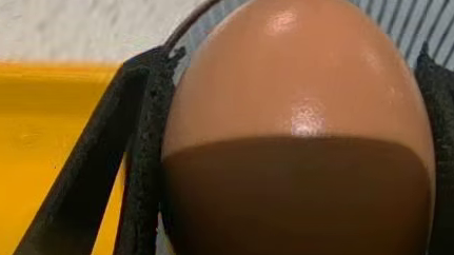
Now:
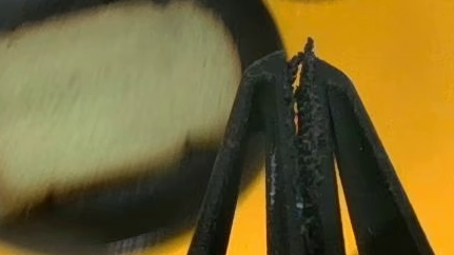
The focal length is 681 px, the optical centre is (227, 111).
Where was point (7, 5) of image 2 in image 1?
out of view
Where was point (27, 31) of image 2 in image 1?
out of view
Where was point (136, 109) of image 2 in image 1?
out of view
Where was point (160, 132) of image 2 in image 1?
out of view
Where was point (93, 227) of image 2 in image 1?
out of view
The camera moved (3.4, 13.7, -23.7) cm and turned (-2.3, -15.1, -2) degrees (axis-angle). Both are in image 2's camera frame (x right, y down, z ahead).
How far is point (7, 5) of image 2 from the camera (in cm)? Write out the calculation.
In image 1: out of view, so can't triangulate
Depth by eye ≈ 38.0 cm
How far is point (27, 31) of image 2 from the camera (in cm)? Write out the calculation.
In image 1: out of view, so can't triangulate
Depth by eye ≈ 36.3 cm
